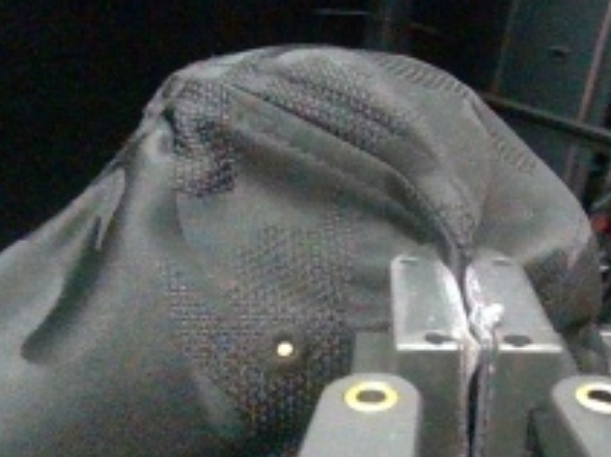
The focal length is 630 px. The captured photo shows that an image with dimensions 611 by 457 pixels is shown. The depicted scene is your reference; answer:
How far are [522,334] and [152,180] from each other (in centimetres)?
7.9

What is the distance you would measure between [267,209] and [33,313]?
4.8 centimetres

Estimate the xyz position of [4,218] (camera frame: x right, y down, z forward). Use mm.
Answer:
(-539, -15, 1221)

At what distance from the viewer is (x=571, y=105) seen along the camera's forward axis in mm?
1374

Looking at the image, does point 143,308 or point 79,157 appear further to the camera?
point 79,157

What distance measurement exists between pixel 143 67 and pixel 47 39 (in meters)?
0.170

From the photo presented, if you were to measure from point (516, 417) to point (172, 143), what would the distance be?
88mm

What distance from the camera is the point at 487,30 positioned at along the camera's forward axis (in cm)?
146.4

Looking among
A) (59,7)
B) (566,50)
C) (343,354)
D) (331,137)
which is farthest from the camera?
(566,50)

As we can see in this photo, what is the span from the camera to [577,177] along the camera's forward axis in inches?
55.34

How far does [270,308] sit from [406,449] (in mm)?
51

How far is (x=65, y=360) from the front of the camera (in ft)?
0.358

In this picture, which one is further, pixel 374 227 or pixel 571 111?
pixel 571 111

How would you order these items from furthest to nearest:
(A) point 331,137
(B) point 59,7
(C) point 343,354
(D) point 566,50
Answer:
(D) point 566,50, (B) point 59,7, (A) point 331,137, (C) point 343,354

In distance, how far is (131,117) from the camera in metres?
1.274

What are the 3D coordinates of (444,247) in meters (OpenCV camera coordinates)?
(0.028, 0.004, 0.122)

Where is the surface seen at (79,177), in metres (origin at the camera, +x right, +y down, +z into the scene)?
(-0.422, -0.093, 1.269)

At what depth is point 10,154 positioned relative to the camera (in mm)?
1180

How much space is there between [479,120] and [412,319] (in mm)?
86

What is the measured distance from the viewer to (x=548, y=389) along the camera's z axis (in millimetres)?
79

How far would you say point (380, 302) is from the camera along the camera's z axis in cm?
11.4

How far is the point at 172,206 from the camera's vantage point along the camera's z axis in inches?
4.97
